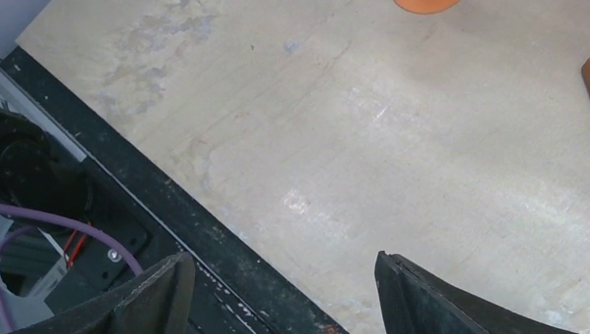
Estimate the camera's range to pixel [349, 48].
0.422 m
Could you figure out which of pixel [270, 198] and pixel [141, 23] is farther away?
Pixel [141, 23]
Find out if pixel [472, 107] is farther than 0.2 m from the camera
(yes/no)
Yes
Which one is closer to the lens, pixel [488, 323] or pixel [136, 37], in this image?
Pixel [488, 323]
